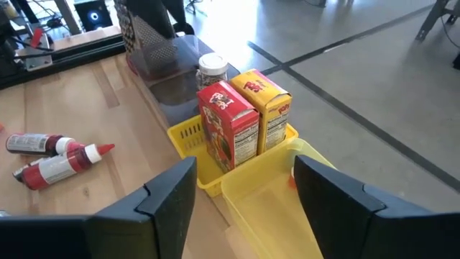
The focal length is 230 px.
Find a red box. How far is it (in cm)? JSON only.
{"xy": [231, 126], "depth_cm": 24.8}
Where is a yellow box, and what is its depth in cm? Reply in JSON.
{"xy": [266, 108], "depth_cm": 25.8}
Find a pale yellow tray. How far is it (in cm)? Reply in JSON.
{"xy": [266, 208], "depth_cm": 30.5}
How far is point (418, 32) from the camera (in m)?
2.294
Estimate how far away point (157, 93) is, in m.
0.475
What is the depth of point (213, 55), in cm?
36.3
